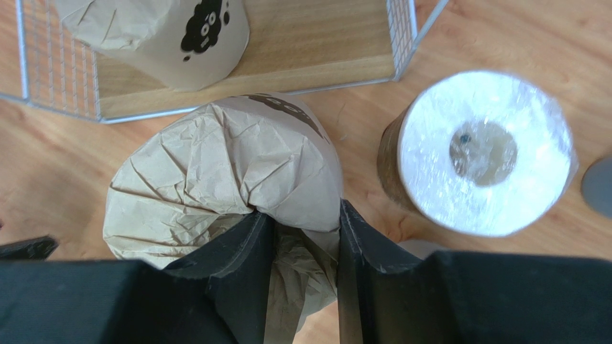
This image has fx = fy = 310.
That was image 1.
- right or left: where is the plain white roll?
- Right
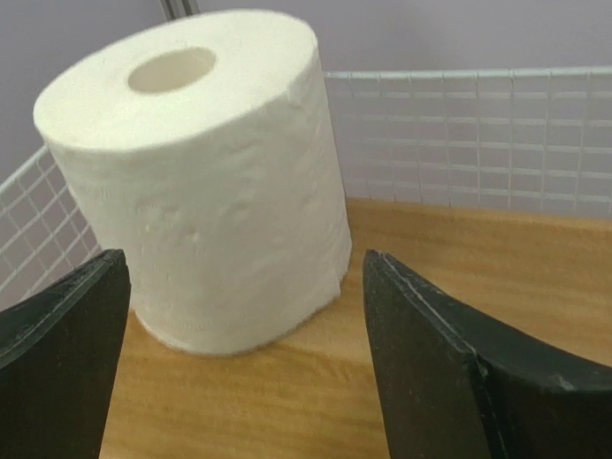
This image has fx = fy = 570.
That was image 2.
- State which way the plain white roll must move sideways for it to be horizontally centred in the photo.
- Right
